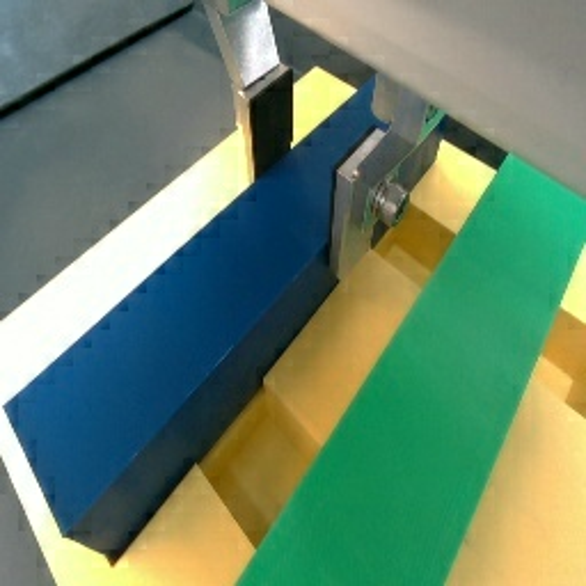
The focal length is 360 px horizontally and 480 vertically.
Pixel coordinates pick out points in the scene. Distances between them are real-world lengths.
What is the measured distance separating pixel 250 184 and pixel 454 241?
9.1 cm

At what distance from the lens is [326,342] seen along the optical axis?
145 millimetres

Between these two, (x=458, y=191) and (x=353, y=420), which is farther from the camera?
(x=458, y=191)

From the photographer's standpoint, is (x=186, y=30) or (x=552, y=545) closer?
(x=552, y=545)

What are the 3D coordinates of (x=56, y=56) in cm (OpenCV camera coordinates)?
(-21.8, -16.8, 33.5)

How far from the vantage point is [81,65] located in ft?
1.142

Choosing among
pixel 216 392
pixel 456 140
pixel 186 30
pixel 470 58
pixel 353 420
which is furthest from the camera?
pixel 186 30

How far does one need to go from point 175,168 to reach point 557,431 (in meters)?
0.265

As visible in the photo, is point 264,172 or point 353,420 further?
point 264,172

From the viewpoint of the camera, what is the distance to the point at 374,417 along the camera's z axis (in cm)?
10.3

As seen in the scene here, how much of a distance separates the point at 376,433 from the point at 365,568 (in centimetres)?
2.6

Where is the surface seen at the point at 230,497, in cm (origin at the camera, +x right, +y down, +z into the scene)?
(-2.2, 6.0, 14.0)

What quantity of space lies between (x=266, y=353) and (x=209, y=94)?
0.820ft

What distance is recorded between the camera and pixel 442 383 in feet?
0.352

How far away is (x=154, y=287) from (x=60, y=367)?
36 millimetres

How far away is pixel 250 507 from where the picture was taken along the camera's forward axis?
0.138 meters

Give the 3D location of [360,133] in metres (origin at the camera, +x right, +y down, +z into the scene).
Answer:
(0.036, -0.058, 0.174)

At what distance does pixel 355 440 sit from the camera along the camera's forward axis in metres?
0.100

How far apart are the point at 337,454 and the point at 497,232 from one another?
90mm

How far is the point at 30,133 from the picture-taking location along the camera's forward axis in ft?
1.003

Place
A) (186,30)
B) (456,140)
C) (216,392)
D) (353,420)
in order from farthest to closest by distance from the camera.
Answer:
(186,30) > (456,140) > (216,392) > (353,420)

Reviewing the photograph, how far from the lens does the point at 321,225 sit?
147mm

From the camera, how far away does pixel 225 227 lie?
0.482 feet
